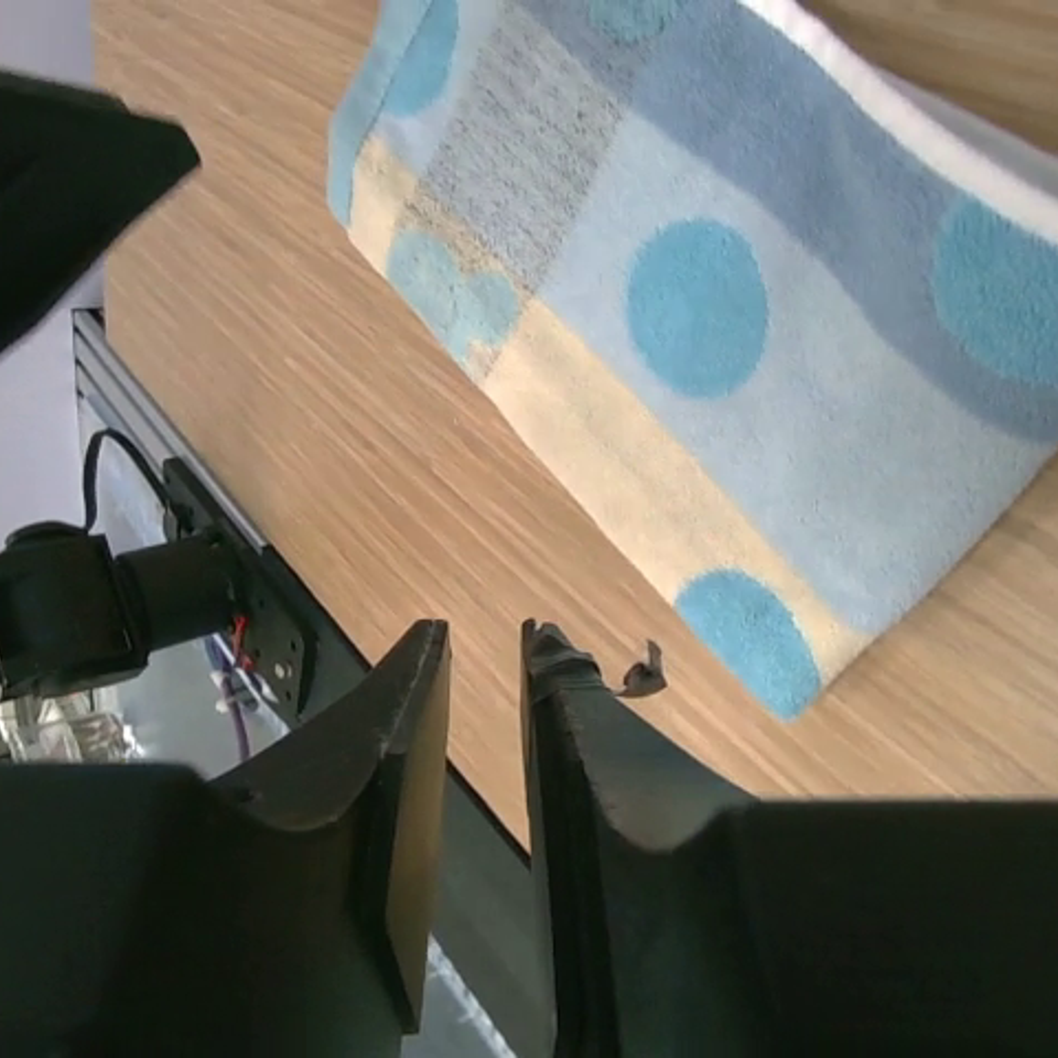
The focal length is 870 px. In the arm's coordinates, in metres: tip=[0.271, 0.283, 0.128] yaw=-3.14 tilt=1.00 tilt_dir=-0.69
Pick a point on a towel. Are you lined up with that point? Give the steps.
Towel: pixel (792, 314)
Spot straight below the gripper: (806, 523)
Offset right in the picture ≈ -0.008 m
Offset up in the picture ≈ 0.049 m
Picture right, in the arm's axes = (cos(yaw), sin(yaw)) = (cos(-3.14), sin(-3.14)) = (-1.000, -0.002)
Picture up, in the arm's axes = (-sin(yaw), cos(yaw)) = (0.002, -1.000)
Move = offset right · picture right + offset up · picture up = -0.008 · (-1.000, -0.002) + 0.049 · (0.002, -1.000) = (0.008, -0.049) m
Target = tip + move = (0.271, 0.283) + (0.008, -0.049) = (0.279, 0.234) m
Length of the move = √(0.008² + (-0.049)²) = 0.050 m
Lined up (within 0.02 m)? 0.050 ≥ 0.02, so no
